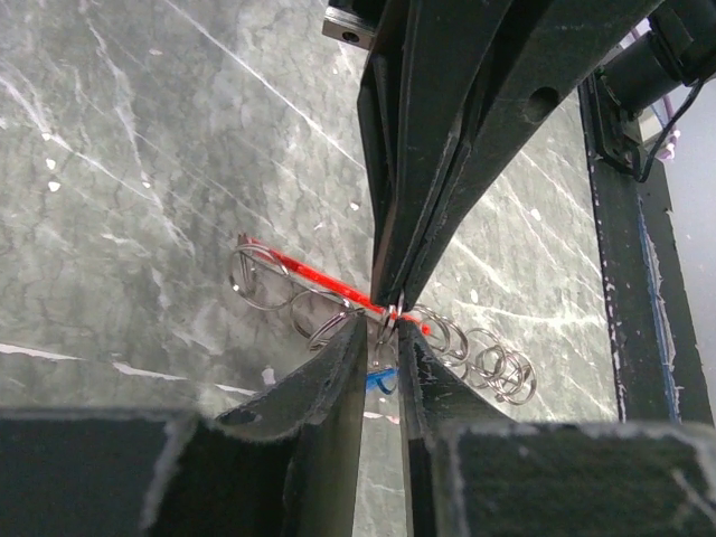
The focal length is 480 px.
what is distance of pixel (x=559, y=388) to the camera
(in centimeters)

The camera is 31.0 centimeters from pixel (x=559, y=388).

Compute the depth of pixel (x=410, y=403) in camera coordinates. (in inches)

It's roughly 3.3 inches from the lens.

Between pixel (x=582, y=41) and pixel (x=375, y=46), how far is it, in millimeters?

63 millimeters

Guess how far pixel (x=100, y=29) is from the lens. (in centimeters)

Around 25.2 centimeters.

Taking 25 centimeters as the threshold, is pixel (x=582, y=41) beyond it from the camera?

no

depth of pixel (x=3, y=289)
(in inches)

Approximately 7.6 inches.

